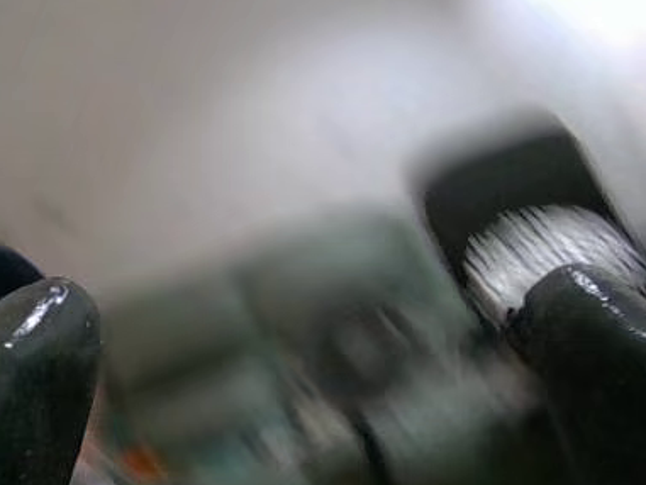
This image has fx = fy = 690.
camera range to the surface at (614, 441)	8.1 cm.
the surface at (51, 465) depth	7.8 cm.
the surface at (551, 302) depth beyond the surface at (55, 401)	2.2 cm.
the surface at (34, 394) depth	7.2 cm.
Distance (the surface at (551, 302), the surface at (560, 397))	1.3 cm.
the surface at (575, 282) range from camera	9.7 cm.
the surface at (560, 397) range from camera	9.5 cm.
